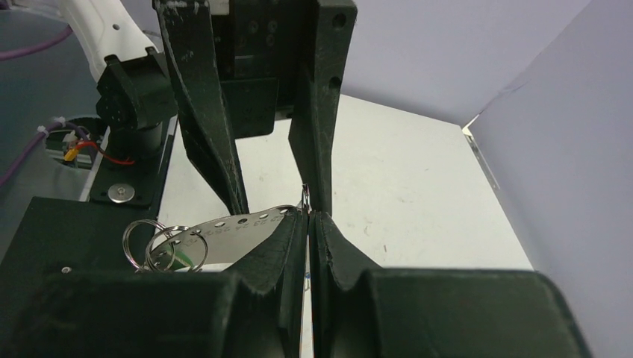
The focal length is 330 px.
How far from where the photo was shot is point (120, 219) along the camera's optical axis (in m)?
0.395

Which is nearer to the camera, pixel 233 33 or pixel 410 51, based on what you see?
pixel 233 33

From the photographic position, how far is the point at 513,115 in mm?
800

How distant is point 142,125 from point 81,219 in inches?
5.25

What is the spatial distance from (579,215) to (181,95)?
2.512ft

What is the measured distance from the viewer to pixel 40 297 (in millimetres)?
31

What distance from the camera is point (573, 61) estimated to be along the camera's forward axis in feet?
2.218

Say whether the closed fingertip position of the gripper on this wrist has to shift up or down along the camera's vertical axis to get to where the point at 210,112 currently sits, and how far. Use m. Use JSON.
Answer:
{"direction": "up", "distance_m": 0.050}

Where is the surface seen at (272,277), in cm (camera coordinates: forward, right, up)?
(7.3, -0.9, -2.2)

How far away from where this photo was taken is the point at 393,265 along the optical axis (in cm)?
52.0

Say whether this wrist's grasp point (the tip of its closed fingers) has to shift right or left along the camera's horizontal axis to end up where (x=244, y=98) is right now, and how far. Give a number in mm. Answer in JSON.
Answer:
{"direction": "left", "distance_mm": 38}

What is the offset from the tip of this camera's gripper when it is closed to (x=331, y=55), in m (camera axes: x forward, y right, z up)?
(0.019, 0.012, 0.082)

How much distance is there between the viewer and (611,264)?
574mm

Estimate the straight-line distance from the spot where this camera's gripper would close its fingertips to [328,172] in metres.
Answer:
0.041

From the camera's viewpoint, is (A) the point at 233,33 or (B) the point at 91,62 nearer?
(A) the point at 233,33

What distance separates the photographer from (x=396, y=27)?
0.665 m

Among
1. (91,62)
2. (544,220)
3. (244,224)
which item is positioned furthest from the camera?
(544,220)

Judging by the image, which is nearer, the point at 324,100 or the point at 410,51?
the point at 324,100

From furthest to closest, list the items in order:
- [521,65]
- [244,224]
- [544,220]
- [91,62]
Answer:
[521,65] → [544,220] → [91,62] → [244,224]

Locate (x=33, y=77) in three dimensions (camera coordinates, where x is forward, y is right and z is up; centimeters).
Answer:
(46.7, -41.0, 14.8)

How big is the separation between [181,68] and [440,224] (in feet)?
1.918

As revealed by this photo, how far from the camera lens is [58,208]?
374mm

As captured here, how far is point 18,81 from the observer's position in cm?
45.4

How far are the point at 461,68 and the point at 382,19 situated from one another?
25.0 cm

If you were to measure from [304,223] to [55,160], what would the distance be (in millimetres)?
428

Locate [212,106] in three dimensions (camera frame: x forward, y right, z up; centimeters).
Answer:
(15.5, -4.9, 3.5)

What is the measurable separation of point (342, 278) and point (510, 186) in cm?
85.7
